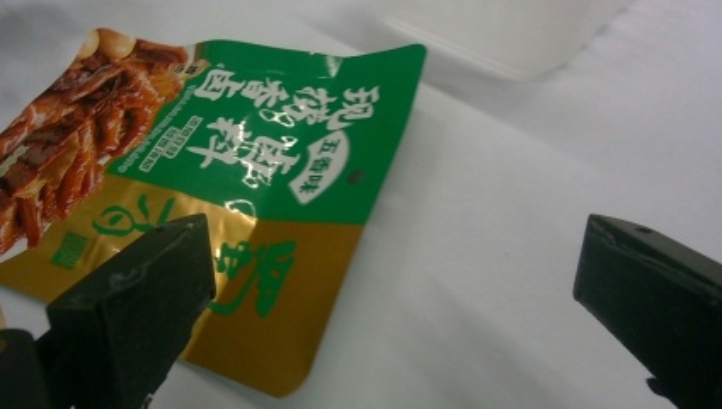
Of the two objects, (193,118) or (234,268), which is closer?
(234,268)

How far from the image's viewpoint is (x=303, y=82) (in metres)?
0.19

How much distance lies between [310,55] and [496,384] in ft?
0.58

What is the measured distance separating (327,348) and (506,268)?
0.246 ft

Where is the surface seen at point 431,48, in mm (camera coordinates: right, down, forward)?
(44, -97, 229)

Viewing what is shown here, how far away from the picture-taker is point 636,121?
18.2cm

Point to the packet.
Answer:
(281, 282)

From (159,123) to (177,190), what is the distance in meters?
0.05

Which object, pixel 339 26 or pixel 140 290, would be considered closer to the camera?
pixel 140 290

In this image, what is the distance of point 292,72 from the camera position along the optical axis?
197mm

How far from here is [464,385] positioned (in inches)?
4.84

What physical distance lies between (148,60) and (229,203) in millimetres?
131

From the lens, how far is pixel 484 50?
223mm

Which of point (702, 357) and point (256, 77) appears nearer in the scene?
point (702, 357)

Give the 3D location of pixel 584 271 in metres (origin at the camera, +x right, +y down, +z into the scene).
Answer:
(0.052, 0.016, 0.085)

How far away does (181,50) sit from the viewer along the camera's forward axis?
229 millimetres

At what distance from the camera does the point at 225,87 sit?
0.642 feet

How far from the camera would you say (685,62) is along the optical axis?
0.670 feet
